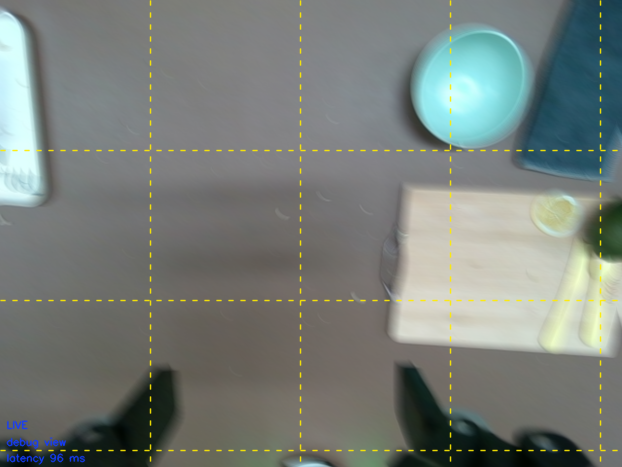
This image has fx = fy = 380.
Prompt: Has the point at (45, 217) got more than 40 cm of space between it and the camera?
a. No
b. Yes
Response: b

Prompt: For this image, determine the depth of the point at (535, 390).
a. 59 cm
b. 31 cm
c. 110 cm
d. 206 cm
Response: a

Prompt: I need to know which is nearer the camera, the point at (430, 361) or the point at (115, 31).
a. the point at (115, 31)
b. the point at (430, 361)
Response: a

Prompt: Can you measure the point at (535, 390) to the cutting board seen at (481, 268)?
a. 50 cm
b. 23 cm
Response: b

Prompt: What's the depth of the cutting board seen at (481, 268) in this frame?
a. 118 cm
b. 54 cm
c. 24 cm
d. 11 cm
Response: b

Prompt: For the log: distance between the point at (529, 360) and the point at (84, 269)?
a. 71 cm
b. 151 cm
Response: a

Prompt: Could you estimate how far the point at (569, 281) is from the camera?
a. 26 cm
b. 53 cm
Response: b

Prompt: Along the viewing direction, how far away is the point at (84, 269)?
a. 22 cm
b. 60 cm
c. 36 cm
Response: b

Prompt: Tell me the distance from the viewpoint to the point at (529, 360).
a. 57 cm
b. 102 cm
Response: a

